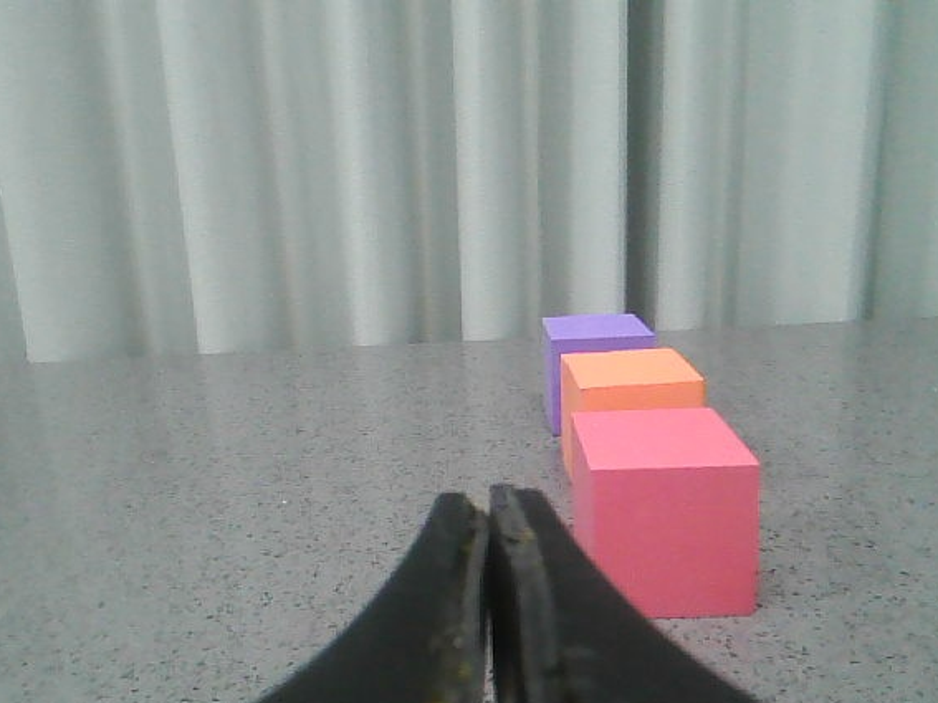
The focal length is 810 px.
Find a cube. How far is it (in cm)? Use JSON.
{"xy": [667, 480], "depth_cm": 28.4}
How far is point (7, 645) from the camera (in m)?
0.299
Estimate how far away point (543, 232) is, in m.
0.716
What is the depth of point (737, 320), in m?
0.760
